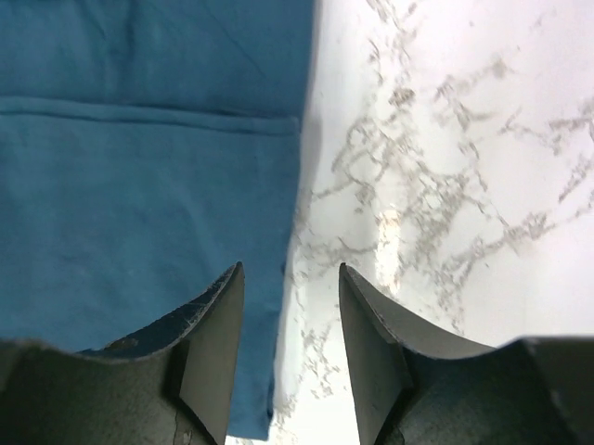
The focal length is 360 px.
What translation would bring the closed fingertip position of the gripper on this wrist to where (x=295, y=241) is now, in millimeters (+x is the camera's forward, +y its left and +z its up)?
(57, -2, 10)

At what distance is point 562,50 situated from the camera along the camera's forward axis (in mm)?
180

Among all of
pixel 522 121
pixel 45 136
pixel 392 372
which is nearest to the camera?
pixel 392 372

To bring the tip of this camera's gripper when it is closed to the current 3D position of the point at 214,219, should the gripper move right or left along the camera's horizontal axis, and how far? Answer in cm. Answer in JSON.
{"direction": "left", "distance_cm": 4.3}

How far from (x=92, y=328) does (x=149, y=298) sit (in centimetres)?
4.3

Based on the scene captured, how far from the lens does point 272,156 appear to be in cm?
19.3

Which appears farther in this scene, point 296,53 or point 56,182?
point 56,182

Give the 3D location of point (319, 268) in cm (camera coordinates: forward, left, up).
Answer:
(20.5, -1.4, -2.6)

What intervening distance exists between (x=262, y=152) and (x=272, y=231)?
43mm

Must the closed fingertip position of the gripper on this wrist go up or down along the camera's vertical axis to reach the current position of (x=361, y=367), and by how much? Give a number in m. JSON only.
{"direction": "down", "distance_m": 0.019}

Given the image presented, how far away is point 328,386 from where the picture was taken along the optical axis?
21.2cm

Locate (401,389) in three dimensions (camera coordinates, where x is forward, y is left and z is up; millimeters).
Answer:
(62, -18, -29)

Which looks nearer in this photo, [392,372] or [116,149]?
[392,372]

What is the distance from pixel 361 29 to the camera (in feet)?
0.624

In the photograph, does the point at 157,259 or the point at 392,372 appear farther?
the point at 157,259

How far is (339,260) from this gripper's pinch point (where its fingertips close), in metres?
0.061

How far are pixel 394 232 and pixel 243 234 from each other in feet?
0.272

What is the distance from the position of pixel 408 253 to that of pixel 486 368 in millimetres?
163

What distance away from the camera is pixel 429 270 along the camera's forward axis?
0.650ft

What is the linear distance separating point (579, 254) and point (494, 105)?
9.0cm

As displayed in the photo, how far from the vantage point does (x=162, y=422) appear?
0.062 metres

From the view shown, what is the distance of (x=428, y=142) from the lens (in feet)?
0.629

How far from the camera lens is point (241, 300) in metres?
0.142

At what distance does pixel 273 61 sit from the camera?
0.633ft

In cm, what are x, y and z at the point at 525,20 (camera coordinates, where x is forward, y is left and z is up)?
(18.0, -11.6, 10.2)

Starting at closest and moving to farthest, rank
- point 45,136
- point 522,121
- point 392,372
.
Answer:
point 392,372 < point 522,121 < point 45,136

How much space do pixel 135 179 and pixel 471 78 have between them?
0.618 ft
